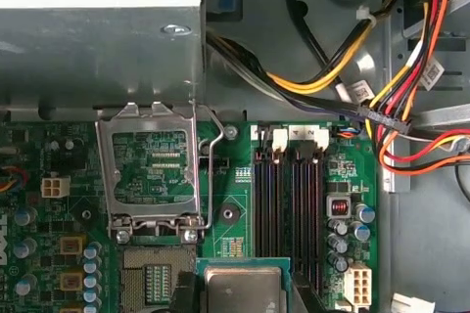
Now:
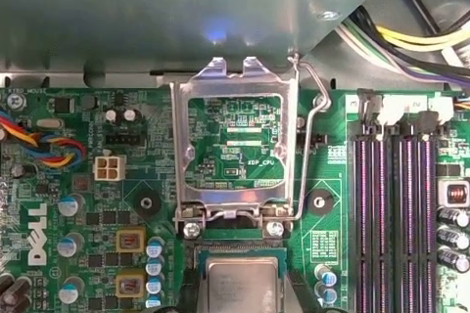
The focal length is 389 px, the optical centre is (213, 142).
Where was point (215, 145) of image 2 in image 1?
[143, 167]
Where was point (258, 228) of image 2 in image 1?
[177, 235]
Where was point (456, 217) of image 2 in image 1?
[336, 227]
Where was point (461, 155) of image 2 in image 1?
[348, 174]
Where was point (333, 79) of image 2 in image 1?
[244, 111]
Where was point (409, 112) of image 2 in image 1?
[294, 142]
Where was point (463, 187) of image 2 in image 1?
[345, 201]
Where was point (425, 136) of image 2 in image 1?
[314, 159]
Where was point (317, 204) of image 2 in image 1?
[226, 216]
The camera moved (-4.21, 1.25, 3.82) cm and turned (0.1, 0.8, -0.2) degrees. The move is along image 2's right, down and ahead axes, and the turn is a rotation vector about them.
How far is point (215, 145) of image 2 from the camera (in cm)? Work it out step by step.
In image 1: (143, 167)
Lens distortion: small
Without the rotation = (143, 167) rotated by (-0.1, -0.8, 0.2) degrees = (137, 167)
Parallax in x = 137 - 215 = -78 px
Pixels from centre = 137 - 213 = -76 px
Depth = (focal length * move right - pixels from centre * move ahead) / parallax = (389 * (-4.21) - (-76) * 3.82) / (-78) = (-1637.69 - (-290.32)) / (-78) = -1347.37 / (-78) = 17.3 cm
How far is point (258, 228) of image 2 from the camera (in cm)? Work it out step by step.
In image 1: (177, 235)
Lens distortion: small
Without the rotation = (177, 235) rotated by (-0.1, -0.8, 0.2) degrees = (171, 236)
Parallax in x = 171 - 258 = -87 px
Pixels from centre = 171 - 213 = -42 px
Depth = (focal length * move right - pixels from centre * move ahead) / parallax = (389 * (-4.21) - (-42) * 3.82) / (-87) = (-1637.69 - (-160.44)) / (-87) = -1477.25 / (-87) = 17.0 cm
